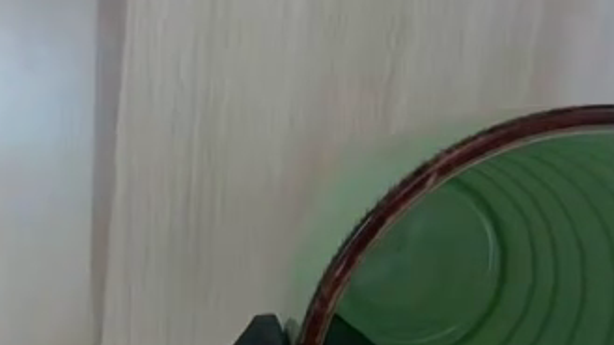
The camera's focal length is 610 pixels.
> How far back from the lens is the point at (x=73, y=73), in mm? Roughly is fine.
234
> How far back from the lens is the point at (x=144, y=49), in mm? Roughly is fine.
194
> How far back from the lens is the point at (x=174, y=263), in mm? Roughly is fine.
201
